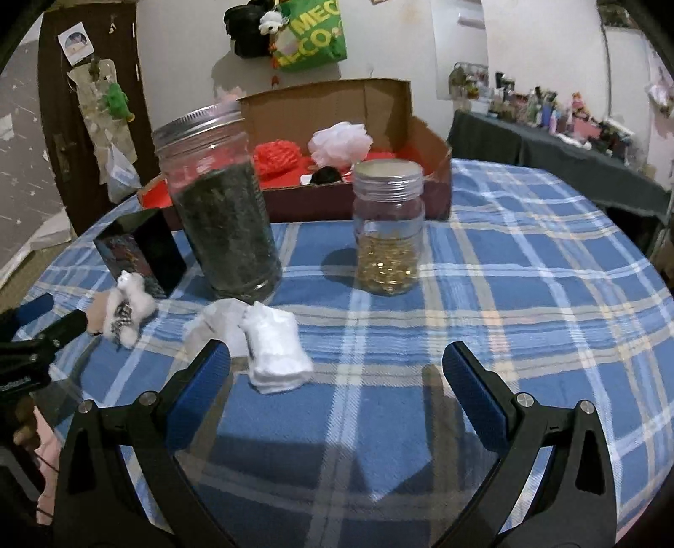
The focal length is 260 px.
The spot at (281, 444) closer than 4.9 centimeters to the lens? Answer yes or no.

no

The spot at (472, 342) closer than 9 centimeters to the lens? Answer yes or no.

no

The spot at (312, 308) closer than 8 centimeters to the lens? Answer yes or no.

no

